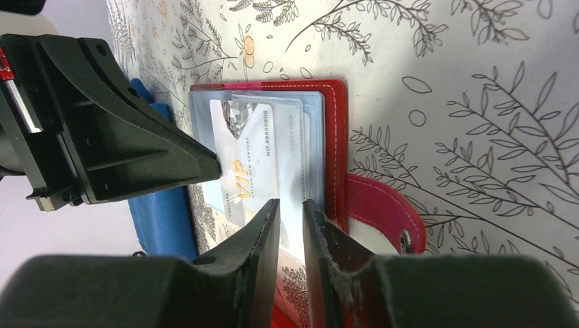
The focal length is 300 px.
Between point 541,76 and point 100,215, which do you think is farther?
point 100,215

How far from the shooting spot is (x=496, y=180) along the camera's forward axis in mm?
89

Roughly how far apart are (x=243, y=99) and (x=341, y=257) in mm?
127

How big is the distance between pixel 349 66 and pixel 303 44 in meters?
0.029

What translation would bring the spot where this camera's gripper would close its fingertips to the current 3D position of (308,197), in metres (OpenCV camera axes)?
(0.009, -0.003, 0.002)

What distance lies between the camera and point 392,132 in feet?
0.369

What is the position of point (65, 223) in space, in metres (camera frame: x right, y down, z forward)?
(-0.466, 0.115, 0.602)

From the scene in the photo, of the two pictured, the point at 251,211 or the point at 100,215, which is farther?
the point at 100,215

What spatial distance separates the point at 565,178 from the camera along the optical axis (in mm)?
76

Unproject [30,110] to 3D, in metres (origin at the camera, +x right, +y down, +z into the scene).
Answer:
(-0.142, -0.031, 0.158)

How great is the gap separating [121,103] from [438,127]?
0.575 ft

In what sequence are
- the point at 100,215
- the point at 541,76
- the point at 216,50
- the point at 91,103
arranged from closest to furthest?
1. the point at 541,76
2. the point at 91,103
3. the point at 216,50
4. the point at 100,215

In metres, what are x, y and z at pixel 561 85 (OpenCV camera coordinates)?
(0.067, -0.020, 0.072)

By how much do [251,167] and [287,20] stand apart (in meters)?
0.086

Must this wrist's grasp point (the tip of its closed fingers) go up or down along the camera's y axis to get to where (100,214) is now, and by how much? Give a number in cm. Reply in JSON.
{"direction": "down", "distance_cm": 8.6}

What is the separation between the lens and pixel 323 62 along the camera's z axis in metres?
0.130

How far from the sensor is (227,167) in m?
0.210

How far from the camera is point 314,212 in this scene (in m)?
0.119

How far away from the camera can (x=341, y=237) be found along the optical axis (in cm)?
9.2

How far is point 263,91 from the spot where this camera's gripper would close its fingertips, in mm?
64

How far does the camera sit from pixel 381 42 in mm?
107

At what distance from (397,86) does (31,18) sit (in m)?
0.230

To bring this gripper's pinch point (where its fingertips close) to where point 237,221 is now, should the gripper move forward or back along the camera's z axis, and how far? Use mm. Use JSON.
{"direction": "forward", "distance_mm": 75}

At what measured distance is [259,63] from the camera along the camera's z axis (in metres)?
0.167

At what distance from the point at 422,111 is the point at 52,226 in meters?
0.730

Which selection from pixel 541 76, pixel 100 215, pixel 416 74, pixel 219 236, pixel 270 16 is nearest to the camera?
pixel 541 76

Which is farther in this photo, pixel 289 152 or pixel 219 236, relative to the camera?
pixel 219 236
